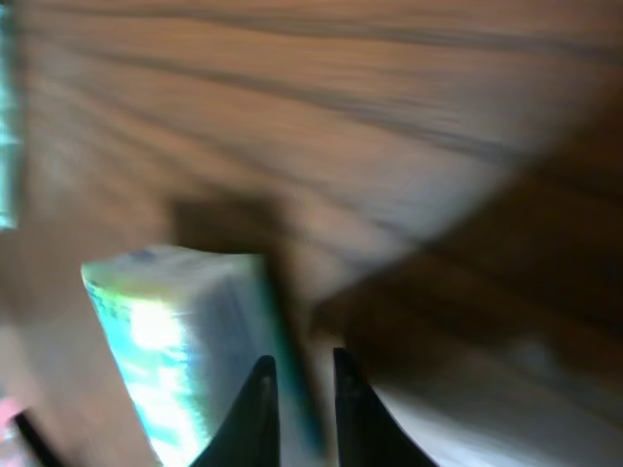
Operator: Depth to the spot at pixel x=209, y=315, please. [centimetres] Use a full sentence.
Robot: Along the camera's viewing axis, the spot at pixel x=209, y=315 is 8.9 centimetres out.
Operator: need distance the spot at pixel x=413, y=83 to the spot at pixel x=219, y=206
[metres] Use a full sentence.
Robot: Between the spot at pixel x=413, y=83 and the spot at pixel x=219, y=206, the distance is 0.061 metres.
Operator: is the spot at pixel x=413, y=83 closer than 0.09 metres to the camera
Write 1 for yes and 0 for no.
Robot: 1
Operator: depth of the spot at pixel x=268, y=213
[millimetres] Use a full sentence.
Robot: From where the picture was taken, the spot at pixel x=268, y=213 is about 98 millimetres away.
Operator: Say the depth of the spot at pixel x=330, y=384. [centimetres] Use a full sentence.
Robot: The spot at pixel x=330, y=384 is at a depth of 10.5 centimetres.
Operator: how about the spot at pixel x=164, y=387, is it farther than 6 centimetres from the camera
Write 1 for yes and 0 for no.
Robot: 1
